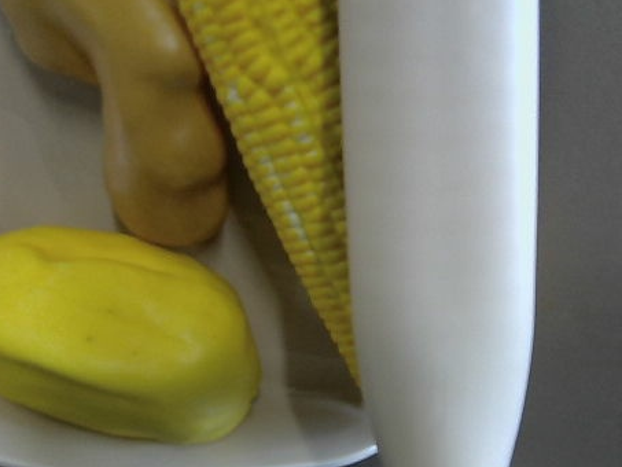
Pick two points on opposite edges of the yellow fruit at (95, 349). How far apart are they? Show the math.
Actual size ≈ 6.2 cm
Edges: (69, 424), (135, 239)
Size in pixels = √((135 - 69)² + (424 - 239)²) = 196 px
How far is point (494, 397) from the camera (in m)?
0.112
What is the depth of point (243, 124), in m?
0.141
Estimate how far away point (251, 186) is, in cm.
20.5
